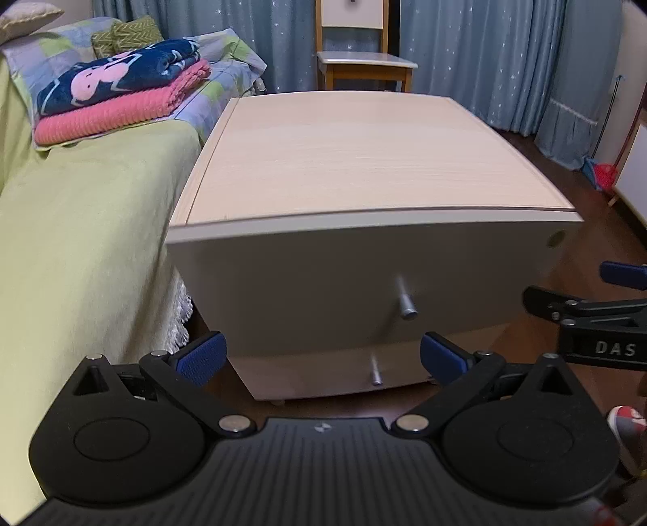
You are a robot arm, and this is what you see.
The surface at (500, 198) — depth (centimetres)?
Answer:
Looks like 24.3 centimetres.
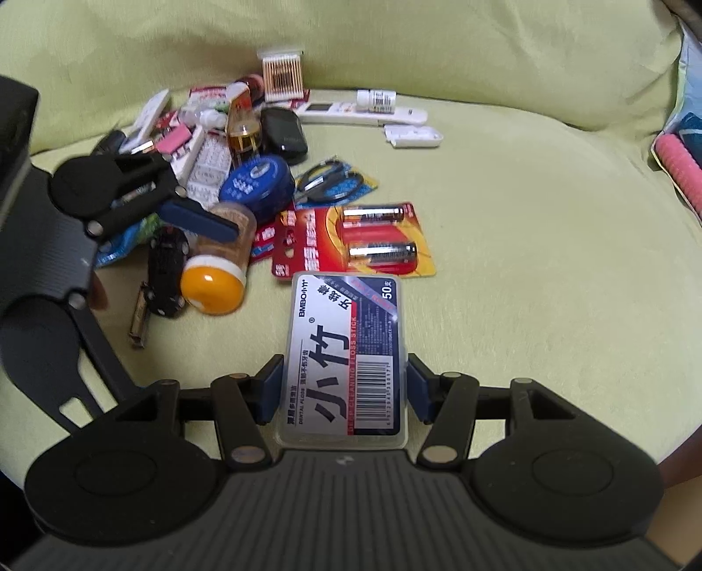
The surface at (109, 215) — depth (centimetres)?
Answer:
Looks like 13.2 centimetres.
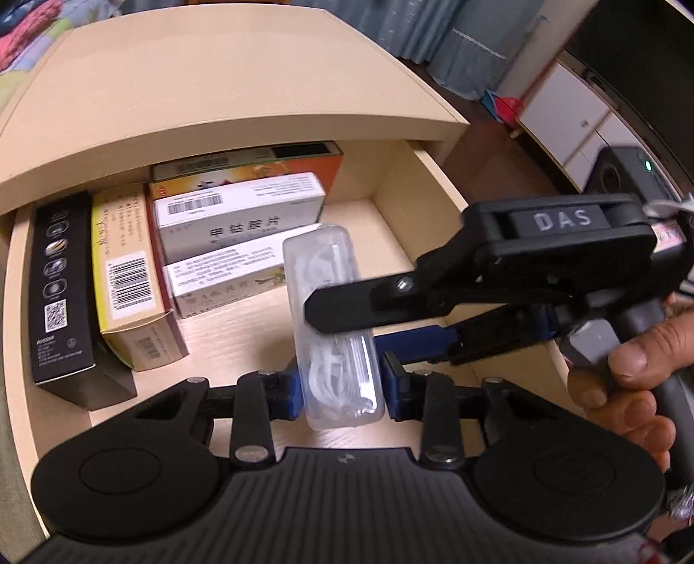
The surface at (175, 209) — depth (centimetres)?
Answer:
Looks like 18.6 centimetres.
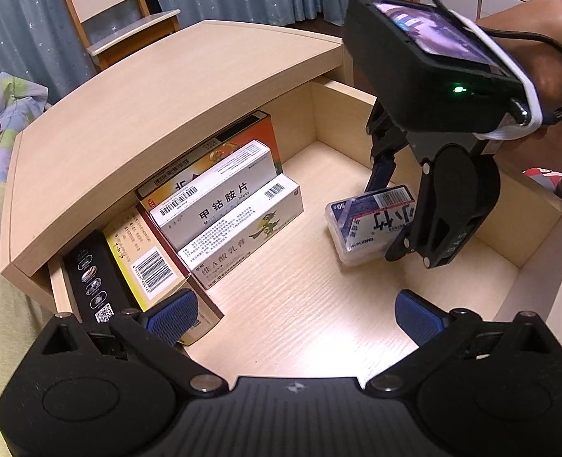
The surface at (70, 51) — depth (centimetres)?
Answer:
Looks like 105.5 centimetres.
